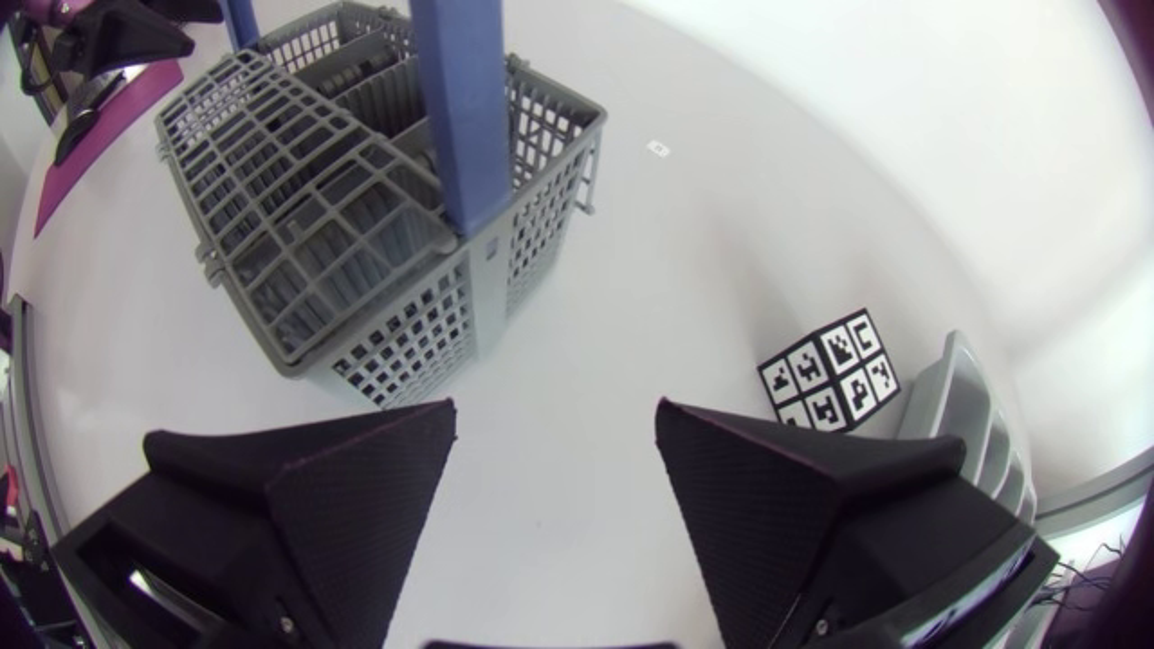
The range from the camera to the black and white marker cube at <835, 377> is 18 cm.
